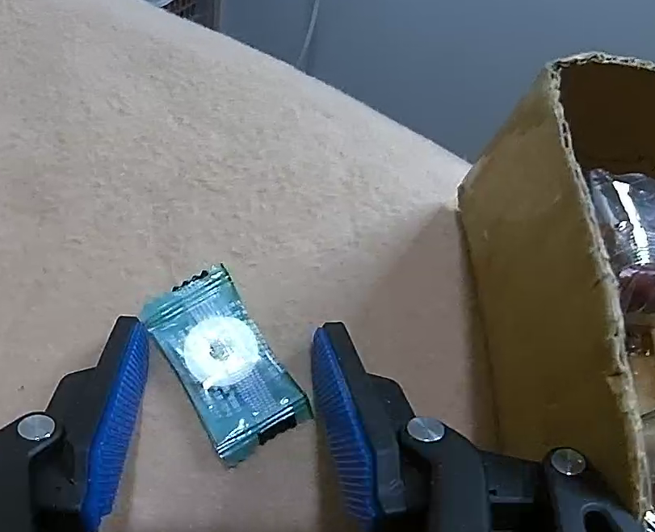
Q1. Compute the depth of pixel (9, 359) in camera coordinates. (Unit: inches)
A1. 4.3in

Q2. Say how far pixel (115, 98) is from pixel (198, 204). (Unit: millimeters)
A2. 51mm

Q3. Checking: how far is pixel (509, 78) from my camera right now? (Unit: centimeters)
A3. 53.4cm

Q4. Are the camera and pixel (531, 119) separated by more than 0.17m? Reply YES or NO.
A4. NO

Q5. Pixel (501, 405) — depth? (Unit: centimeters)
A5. 12.5cm

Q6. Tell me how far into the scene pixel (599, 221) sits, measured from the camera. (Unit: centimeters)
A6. 11.7cm

